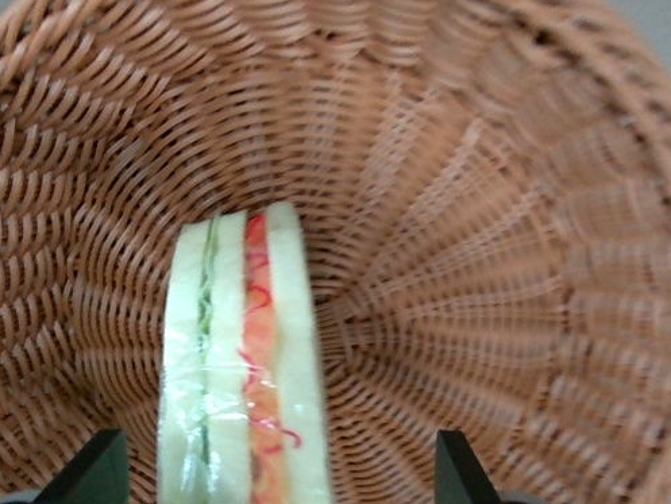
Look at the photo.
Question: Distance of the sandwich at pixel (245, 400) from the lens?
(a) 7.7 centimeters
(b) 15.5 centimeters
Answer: b

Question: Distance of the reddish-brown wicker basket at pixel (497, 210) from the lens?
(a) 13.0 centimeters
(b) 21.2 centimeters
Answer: b

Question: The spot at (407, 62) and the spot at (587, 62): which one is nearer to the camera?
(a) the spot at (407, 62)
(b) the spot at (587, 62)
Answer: b

